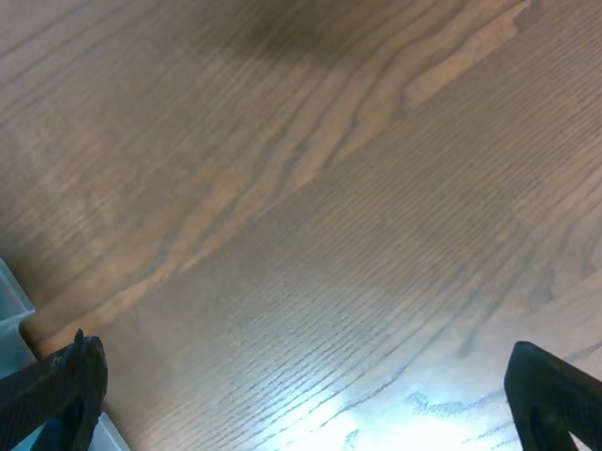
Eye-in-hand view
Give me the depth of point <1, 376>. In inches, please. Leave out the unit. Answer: 11.3
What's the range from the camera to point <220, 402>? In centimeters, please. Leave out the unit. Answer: 32.8
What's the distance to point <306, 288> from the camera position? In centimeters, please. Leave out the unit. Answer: 32.0
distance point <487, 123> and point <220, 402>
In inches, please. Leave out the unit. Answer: 11.9
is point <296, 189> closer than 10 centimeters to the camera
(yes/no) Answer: No.
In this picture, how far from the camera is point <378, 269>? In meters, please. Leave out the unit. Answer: 0.314
